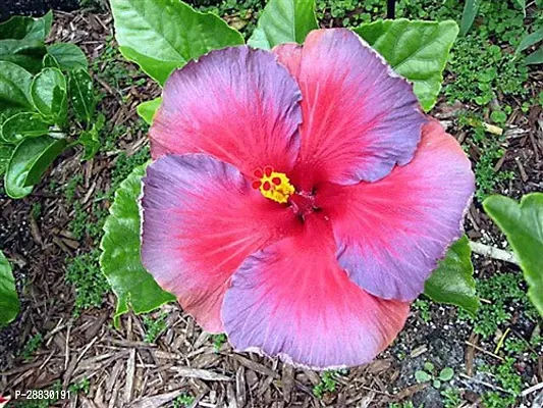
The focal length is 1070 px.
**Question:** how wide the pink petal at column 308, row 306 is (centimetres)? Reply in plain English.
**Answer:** The pink petal at column 308, row 306: about 8 centimetres.

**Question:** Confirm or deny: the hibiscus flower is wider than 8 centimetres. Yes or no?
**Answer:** yes

